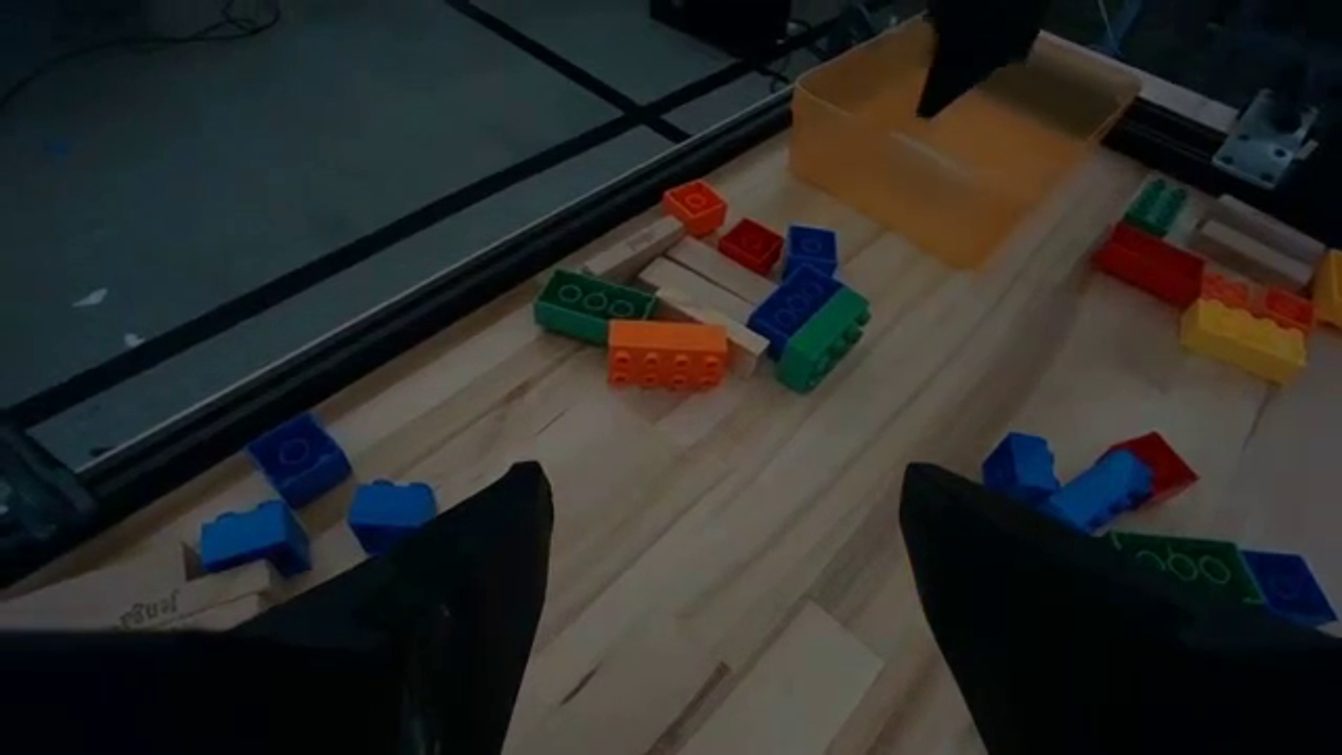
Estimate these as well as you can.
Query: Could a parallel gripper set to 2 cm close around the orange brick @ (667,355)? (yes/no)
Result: no
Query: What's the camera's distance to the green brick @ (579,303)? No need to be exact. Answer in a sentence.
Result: The green brick @ (579,303) lies at roughly 40 cm from the camera.
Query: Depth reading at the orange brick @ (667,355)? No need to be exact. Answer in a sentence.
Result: Looking through the camera, the orange brick @ (667,355) is about 37 cm away.
